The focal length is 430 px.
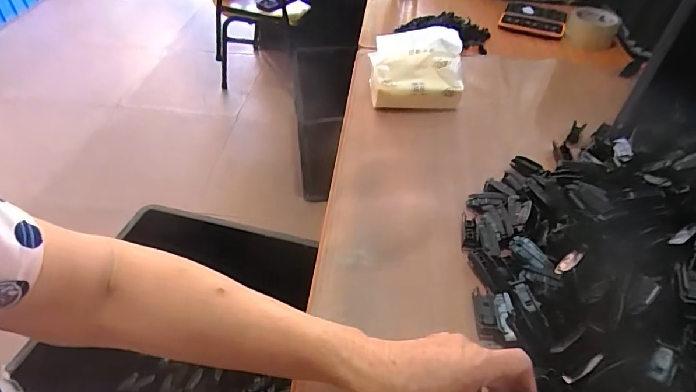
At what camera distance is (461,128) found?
66.4 cm

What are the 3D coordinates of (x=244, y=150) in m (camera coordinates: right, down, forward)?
(-0.387, -0.171, 1.604)

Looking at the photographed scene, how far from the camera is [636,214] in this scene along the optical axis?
44.9cm

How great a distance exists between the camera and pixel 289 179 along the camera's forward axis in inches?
58.54

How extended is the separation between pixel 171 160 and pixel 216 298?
1509 millimetres

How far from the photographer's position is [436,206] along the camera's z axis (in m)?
0.513

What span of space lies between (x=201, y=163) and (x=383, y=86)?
3.934ft

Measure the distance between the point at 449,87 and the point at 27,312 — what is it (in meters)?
0.579

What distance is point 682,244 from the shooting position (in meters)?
0.398

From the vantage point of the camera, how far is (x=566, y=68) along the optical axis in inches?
31.93

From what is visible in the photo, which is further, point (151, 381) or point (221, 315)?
point (151, 381)

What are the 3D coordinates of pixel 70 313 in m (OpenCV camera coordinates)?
(-0.194, 0.082, 0.299)

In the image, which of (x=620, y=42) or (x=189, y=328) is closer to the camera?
(x=189, y=328)

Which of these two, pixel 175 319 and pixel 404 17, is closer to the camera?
pixel 175 319

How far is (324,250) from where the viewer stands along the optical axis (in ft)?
1.529

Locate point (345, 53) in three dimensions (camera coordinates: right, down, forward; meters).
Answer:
(-0.007, -0.473, 1.429)

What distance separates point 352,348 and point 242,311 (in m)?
0.085

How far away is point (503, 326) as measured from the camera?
0.394m

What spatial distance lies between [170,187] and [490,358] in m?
1.606

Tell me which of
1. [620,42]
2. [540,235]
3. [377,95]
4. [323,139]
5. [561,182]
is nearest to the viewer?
[540,235]

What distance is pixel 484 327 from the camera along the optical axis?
0.402 meters

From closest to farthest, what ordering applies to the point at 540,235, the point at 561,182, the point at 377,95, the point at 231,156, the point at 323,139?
1. the point at 540,235
2. the point at 561,182
3. the point at 377,95
4. the point at 323,139
5. the point at 231,156

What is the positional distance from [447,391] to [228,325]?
6.37 inches
